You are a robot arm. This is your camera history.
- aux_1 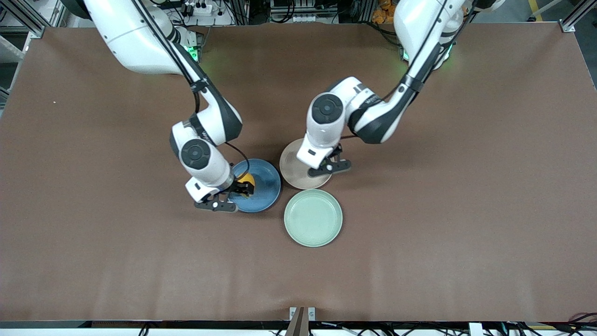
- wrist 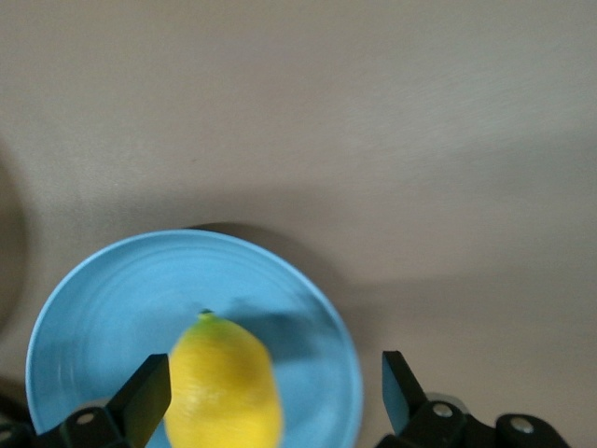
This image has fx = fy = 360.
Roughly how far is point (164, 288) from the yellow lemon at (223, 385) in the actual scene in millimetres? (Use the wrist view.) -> About 73 mm, straight-line.
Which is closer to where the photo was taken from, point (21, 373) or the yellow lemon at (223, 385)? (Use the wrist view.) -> The yellow lemon at (223, 385) is closer.
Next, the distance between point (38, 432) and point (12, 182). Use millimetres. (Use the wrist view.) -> 152 mm
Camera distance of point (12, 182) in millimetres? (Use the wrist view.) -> 221 mm.
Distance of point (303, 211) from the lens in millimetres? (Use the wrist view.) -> Somewhere near 219 mm.
